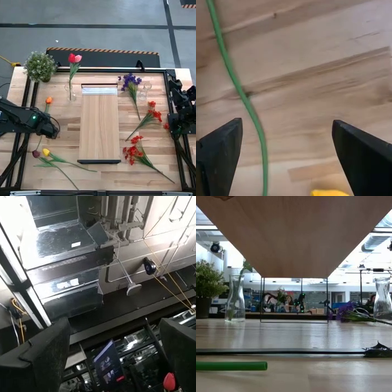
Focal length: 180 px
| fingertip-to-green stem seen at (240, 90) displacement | 3.6 cm left / 1.2 cm up / 3.8 cm forward. |
